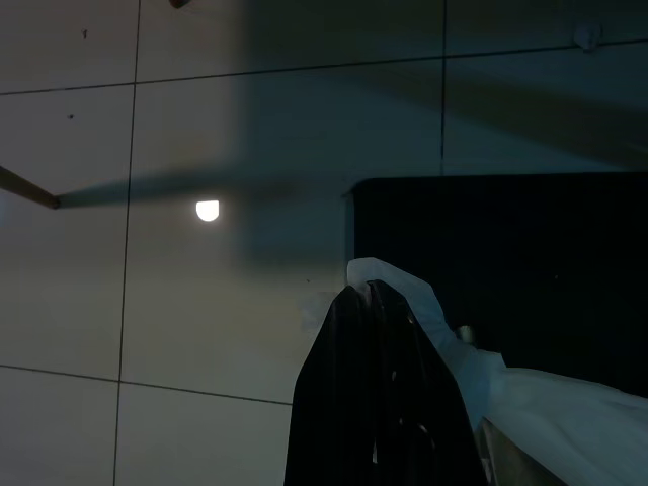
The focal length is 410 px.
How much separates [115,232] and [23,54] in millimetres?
452

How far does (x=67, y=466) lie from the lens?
2.688 ft

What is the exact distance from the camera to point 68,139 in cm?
84.2

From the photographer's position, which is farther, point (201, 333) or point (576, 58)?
point (201, 333)

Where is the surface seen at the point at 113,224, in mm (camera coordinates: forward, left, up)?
(810, 425, 41)

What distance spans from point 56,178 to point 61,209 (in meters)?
0.066

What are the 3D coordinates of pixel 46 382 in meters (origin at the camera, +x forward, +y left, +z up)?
(0.836, 0.579, -0.282)

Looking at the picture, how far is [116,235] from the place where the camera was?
31.77 inches

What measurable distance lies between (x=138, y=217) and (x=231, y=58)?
13.89 inches

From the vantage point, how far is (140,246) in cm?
79.4

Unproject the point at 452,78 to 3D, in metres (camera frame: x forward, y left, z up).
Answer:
(0.661, -0.200, 0.269)

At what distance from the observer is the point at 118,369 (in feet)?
2.610

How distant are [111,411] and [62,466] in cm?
16.5

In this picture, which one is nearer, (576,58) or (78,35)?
(576,58)

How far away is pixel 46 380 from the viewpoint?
0.836m

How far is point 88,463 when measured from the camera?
2.650 feet

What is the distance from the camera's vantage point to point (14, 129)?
2.864 feet

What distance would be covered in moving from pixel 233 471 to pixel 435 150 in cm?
65.7

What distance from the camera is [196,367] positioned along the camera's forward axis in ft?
2.471

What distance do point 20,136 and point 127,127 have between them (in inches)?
10.39
